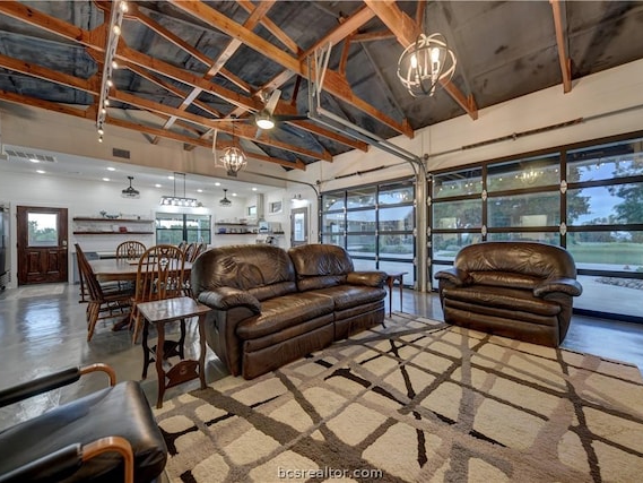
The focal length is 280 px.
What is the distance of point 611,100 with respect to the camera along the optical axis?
11.9 ft

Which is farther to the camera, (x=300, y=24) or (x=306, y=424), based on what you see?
(x=300, y=24)

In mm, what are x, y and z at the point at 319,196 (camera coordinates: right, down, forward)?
(-35, -1328, 8140)

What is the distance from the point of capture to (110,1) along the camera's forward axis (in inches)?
113

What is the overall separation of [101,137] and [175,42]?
9.25ft

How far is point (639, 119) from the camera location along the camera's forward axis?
345 cm

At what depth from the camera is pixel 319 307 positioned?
2765 mm

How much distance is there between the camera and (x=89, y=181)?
25.8 ft

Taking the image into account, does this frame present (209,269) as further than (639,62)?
No

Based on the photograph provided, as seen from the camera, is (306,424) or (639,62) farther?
(639,62)

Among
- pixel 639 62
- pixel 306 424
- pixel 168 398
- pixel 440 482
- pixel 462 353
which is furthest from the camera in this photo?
pixel 639 62

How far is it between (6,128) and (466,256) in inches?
312

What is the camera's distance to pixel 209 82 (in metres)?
4.13

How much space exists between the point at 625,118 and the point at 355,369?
15.8 feet

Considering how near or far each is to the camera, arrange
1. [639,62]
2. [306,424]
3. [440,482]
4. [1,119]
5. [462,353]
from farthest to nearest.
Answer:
[1,119]
[639,62]
[462,353]
[306,424]
[440,482]

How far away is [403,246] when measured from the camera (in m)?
6.29

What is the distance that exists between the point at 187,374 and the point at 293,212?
287 inches

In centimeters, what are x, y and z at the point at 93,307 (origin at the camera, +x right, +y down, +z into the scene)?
(-269, 78, 335)

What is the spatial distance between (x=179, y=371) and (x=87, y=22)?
160 inches

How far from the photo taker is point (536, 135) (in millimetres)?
4279

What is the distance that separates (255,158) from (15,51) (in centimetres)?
453

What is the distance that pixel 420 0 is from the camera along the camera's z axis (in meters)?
3.07

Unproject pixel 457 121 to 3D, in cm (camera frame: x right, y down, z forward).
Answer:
(261, -229, 518)
